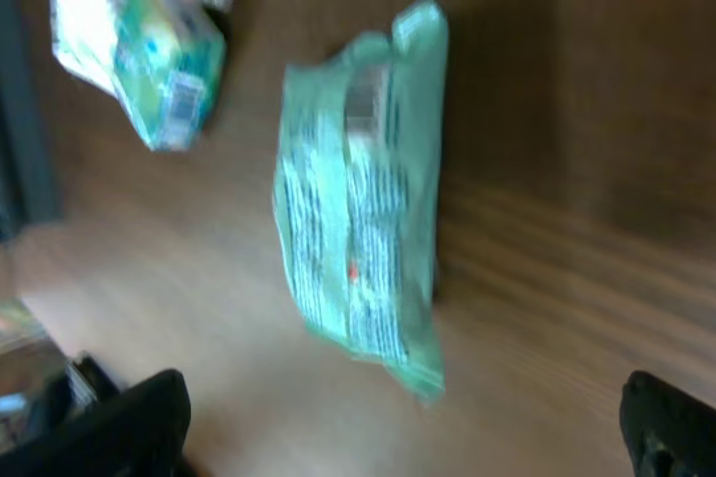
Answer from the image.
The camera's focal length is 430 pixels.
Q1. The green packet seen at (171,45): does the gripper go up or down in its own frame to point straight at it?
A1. To aim directly at the green packet seen at (171,45), the end effector must shift, in its own frame, up.

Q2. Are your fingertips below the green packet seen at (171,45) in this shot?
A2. Yes.

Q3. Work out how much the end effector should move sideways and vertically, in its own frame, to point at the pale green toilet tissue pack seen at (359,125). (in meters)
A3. Move the gripper 0.012 m to the left and 0.047 m up.

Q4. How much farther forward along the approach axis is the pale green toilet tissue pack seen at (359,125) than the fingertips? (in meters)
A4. About 0.063 m, forward only.

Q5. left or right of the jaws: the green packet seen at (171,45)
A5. Left, no doubt.

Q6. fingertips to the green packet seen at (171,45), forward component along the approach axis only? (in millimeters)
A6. About 146 mm, forward only.

